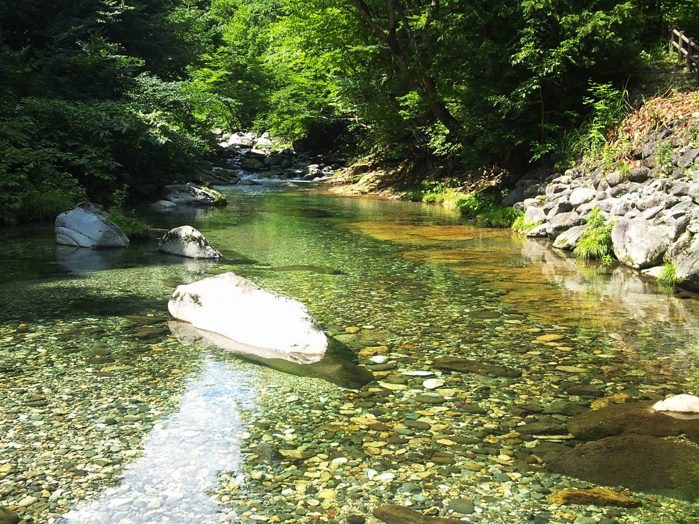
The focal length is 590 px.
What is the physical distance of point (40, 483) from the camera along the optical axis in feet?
10.2

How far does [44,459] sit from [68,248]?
763 centimetres

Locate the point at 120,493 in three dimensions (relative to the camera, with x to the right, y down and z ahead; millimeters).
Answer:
(-1210, 1228, 3064)

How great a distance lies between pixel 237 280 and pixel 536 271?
5070 mm

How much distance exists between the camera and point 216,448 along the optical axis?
11.7ft

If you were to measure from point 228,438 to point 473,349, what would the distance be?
2587mm

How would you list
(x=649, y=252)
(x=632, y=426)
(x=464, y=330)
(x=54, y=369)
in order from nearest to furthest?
(x=632, y=426) → (x=54, y=369) → (x=464, y=330) → (x=649, y=252)

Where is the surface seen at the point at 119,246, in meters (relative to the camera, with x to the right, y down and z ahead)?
(-4.17, -0.29, 10.51)

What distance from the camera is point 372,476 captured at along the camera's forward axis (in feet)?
10.9

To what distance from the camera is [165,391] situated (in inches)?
172

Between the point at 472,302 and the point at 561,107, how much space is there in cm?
1046

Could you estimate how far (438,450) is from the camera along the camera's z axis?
3641 millimetres

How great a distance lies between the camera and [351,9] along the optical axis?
67.1 ft

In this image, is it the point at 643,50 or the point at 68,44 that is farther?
the point at 68,44

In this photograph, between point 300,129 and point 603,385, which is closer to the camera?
point 603,385

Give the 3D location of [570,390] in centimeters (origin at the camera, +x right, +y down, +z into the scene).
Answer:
(170, 99, 456)

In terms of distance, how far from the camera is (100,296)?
699 cm

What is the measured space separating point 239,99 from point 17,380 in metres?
39.8

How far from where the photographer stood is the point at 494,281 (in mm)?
8258

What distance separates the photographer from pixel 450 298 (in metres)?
7.21

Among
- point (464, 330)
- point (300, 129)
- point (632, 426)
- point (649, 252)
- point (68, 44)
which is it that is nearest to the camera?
point (632, 426)

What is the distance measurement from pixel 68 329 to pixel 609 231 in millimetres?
8623
